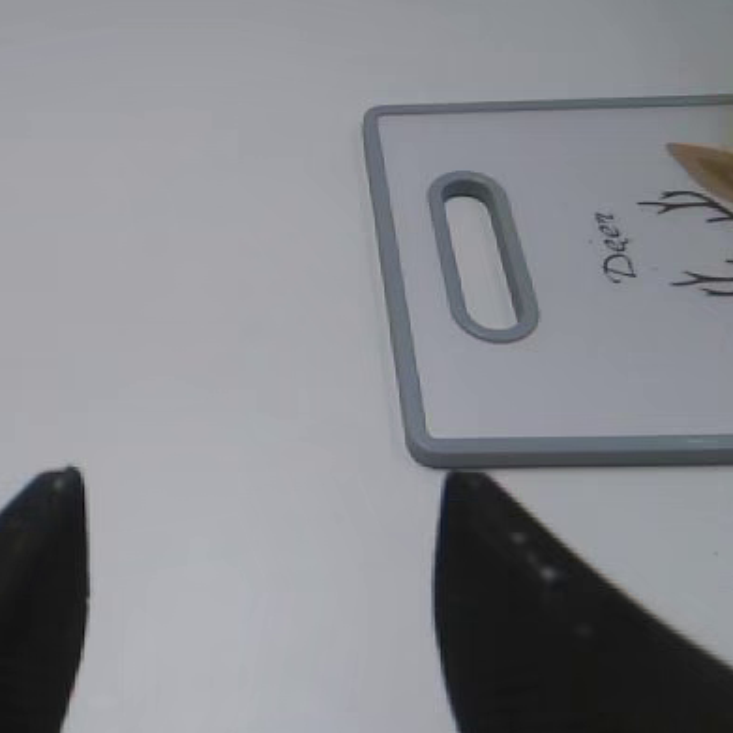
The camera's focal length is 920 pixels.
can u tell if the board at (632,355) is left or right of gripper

right

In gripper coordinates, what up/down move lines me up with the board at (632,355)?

down by 0.094 m

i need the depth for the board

0.406 m

